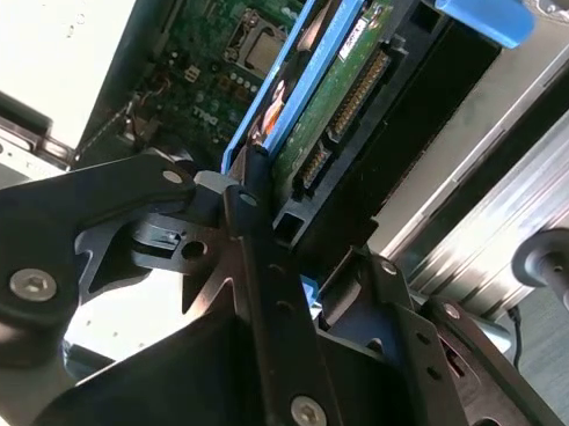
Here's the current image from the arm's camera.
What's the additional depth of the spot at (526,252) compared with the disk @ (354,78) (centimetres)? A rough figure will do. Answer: 42 cm
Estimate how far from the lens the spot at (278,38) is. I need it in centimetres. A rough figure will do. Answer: 41 cm
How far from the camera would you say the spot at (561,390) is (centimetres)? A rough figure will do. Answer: 198 cm
